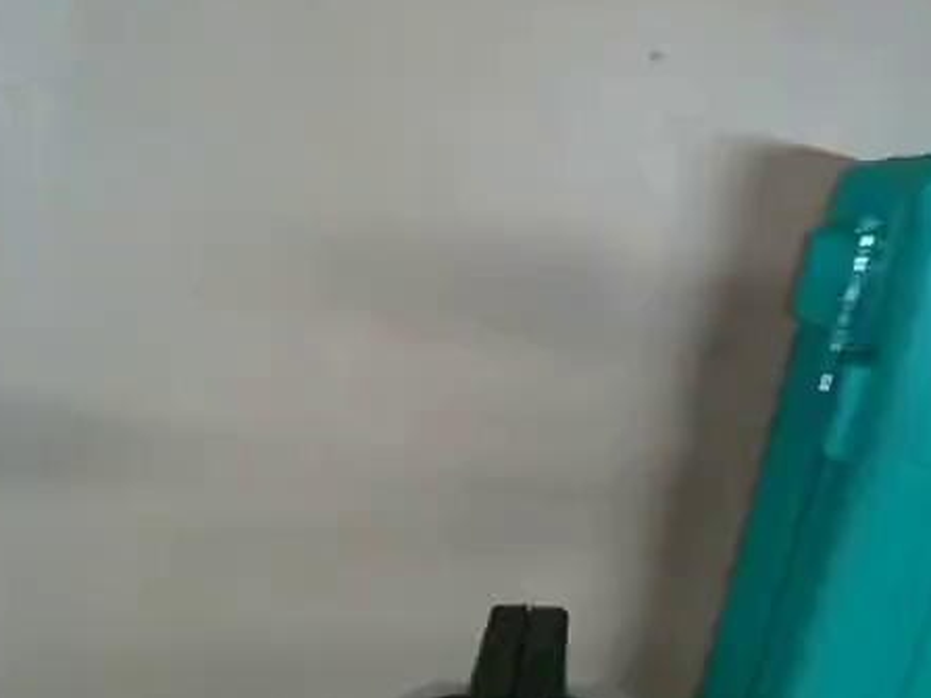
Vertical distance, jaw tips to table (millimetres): 158
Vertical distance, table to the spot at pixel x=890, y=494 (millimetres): 72
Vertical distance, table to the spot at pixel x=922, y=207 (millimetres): 61
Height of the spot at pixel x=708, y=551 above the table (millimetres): 0
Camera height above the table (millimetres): 287
